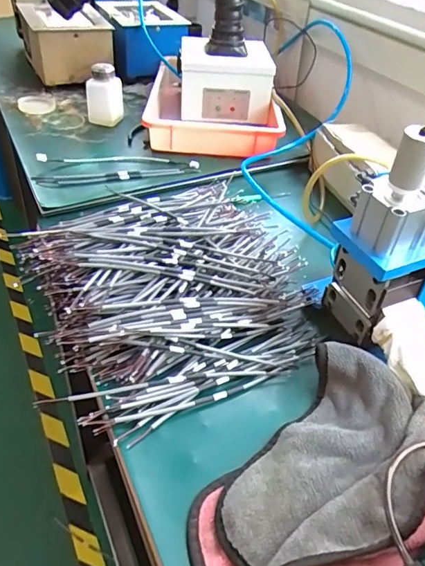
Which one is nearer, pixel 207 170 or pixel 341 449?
pixel 341 449

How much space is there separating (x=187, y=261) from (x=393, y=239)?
22.3 centimetres

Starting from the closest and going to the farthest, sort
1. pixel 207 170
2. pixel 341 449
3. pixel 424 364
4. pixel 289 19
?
pixel 341 449 → pixel 424 364 → pixel 207 170 → pixel 289 19

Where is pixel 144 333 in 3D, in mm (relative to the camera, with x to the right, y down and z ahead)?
(-68, 50, 458)

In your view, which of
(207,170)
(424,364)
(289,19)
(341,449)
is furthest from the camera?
(289,19)

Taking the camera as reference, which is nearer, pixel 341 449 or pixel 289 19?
pixel 341 449

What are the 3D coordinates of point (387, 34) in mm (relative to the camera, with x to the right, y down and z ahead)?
(309, -436, 745)

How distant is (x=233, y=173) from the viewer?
738mm

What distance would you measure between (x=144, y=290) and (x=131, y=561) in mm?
722

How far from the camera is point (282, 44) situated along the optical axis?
96.4cm

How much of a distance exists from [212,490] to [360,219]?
0.279 m

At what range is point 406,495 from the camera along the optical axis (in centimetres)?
36.4

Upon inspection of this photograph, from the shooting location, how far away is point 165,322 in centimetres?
47.6

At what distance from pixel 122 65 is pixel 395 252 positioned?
2.684 feet

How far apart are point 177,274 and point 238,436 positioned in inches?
7.05

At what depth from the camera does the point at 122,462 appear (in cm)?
41.8

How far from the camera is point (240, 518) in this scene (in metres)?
0.364

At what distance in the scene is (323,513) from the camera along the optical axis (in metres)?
0.354

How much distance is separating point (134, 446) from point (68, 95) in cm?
78.5

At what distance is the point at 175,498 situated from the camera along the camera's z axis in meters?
0.402

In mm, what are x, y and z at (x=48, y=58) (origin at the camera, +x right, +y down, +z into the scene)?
(-330, -451, 879)

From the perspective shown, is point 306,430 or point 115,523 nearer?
point 306,430

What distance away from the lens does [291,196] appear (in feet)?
2.482
